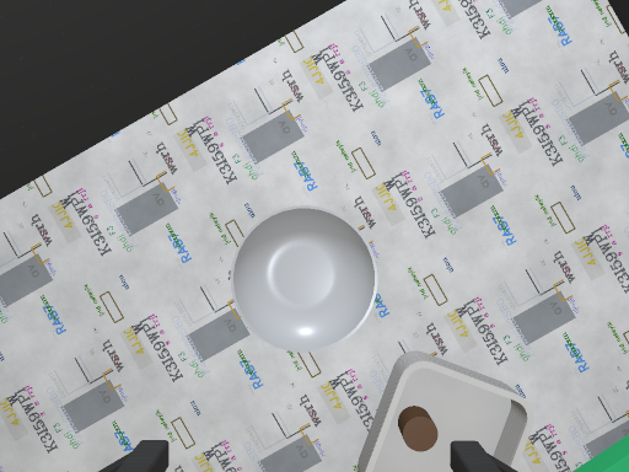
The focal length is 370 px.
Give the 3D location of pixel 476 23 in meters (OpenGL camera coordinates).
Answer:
(0.178, 0.234, -0.406)

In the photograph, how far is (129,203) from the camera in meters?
0.409

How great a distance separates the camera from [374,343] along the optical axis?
40.8 centimetres

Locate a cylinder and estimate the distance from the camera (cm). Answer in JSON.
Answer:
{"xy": [418, 428], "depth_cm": 38.0}

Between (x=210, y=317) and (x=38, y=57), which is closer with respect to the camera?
(x=38, y=57)

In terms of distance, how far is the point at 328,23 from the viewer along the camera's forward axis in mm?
407

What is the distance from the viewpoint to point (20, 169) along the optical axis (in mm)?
454

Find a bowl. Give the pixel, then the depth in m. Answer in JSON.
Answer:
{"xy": [304, 278], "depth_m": 0.404}

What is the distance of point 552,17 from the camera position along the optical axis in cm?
40.5

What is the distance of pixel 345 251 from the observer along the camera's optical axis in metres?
0.398

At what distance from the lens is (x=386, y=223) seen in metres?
0.407

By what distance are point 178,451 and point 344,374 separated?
0.670 feet

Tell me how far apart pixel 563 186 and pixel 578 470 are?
31.3cm

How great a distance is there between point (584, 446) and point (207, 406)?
1.378 feet

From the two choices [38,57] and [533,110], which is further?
[533,110]

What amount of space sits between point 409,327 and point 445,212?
0.439ft

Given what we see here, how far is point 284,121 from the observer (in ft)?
1.337

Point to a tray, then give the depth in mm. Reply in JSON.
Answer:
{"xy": [450, 414], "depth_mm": 404}

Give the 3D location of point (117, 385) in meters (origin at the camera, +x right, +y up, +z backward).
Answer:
(-0.220, -0.166, -0.410)
